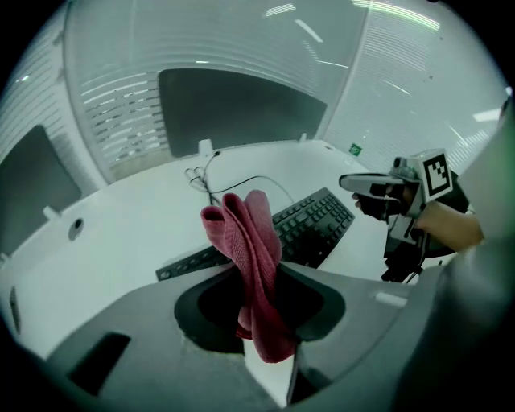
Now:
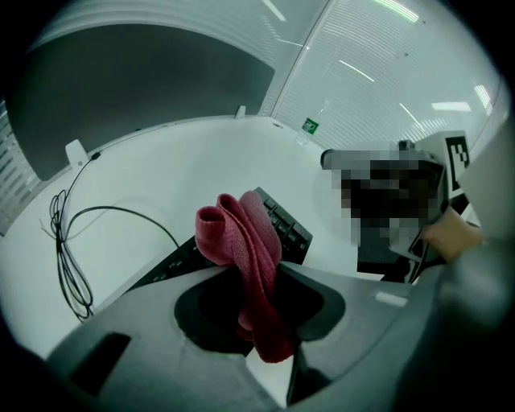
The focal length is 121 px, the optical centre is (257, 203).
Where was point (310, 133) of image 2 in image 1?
[355, 155]
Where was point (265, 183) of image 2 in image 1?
[326, 186]
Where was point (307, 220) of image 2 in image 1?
[351, 210]
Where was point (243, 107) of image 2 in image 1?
[305, 134]
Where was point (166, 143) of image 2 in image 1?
[265, 156]
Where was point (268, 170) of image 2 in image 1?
[326, 179]
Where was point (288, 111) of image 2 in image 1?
[337, 136]
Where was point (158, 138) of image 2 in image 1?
[259, 152]
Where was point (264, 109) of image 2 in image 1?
[318, 134]
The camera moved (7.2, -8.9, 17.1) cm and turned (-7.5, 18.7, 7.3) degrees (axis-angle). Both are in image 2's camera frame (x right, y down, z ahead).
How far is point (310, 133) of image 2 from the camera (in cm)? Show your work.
Same point in image 1: (355, 155)
Lens distortion: too large to triangulate
Depth ≈ 48.5 cm
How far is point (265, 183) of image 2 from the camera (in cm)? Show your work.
Same point in image 1: (326, 186)
Lens distortion: too large to triangulate
Depth ≈ 24.7 cm
